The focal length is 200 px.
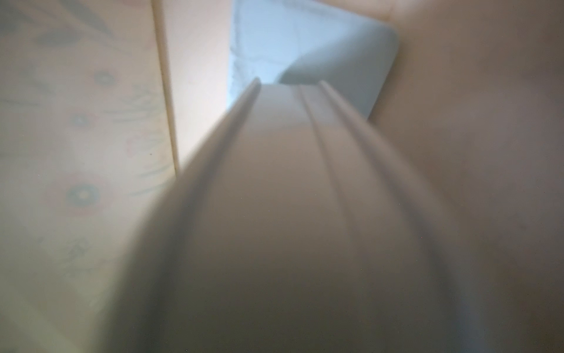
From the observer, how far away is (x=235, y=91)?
5.24 inches

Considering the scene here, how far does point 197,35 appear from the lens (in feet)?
0.40
